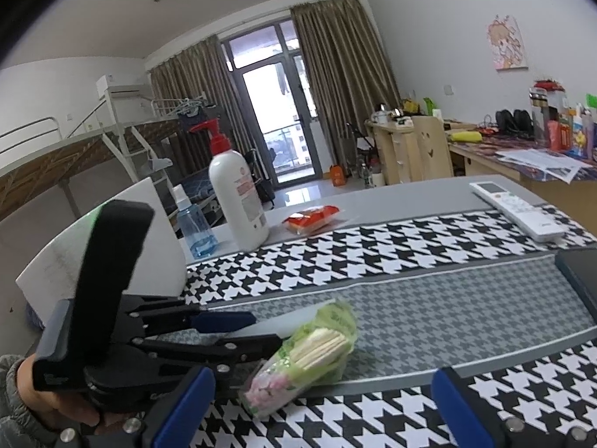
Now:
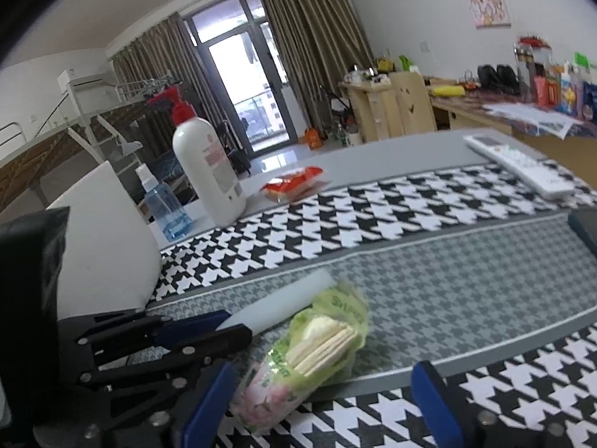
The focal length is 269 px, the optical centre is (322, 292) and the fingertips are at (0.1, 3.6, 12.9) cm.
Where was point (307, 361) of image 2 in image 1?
[306, 358]
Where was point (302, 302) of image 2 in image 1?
[310, 319]
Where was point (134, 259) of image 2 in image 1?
[164, 267]
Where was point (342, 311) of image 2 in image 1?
[338, 324]
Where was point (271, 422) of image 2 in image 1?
[271, 407]
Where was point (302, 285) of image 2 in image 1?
[311, 306]
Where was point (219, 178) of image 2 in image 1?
[247, 207]
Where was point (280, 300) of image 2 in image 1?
[292, 318]
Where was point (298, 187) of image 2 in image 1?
[316, 223]
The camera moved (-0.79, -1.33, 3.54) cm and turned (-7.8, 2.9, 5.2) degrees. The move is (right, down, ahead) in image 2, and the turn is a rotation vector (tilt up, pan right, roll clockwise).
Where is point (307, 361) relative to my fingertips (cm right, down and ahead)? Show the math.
Same point in image 1: (306, 358)
Lens distortion: small
Corrected for the turn = (306, 358) rotated by (7.8, -2.9, -5.2) degrees = (297, 322)
Parallax in y = 322 - 361 = -39 px
Pixels from centre = 322 - 292 = 30 px
Depth = (focal length * move down - pixels from centre * move ahead) / parallax = (269 * (-1.33) - 30 * 3.54) / (-39) = (-357.77 - 106.2) / (-39) = -463.97 / (-39) = 11.9 cm
Right of the camera = (x - centre x) * depth / focal length = (307 - 322) * 11.9 / 269 = -0.7 cm
Down from the camera = (y - centre y) * depth / focal length = (361 - 292) * 11.9 / 269 = 3.1 cm
Offset = (right, down, depth) - fingertips = (-0.7, 3.1, 11.9) - (0.1, 3.6, 12.9) = (-0.8, -0.5, -1.0) cm
Would the fingertips close on that exact spot? yes
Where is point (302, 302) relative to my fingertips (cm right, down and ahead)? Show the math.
Same point in image 1: (310, 319)
Lens distortion: small
Corrected for the turn = (310, 319) rotated by (7.8, -2.9, -5.2) degrees = (297, 284)
Parallax in y = 284 - 302 = -18 px
Pixels from centre = 284 - 292 = -8 px
Depth = (focal length * move down - pixels from centre * move ahead) / parallax = (269 * (-1.33) - (-8) * 3.54) / (-18) = (-357.77 - (-28.32)) / (-18) = -329.45 / (-18) = 18.3 cm
Right of the camera = (x - centre x) * depth / focal length = (302 - 322) * 18.3 / 269 = -1.4 cm
Down from the camera = (y - centre y) * depth / focal length = (302 - 292) * 18.3 / 269 = 0.7 cm
Offset = (right, down, depth) - fingertips = (-1.4, 0.7, 18.3) - (0.1, 3.6, 12.9) = (-1.5, -2.9, 5.4) cm
Would the fingertips close on that exact spot? no
